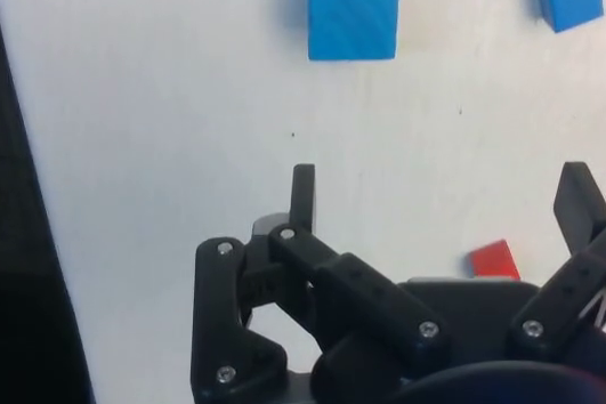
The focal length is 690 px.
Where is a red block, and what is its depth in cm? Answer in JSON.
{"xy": [495, 261], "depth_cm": 53.0}
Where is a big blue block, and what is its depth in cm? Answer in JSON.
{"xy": [354, 21], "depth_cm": 38.2}
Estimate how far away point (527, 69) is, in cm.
45.4
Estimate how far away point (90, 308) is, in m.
0.58
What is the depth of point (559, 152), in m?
0.49
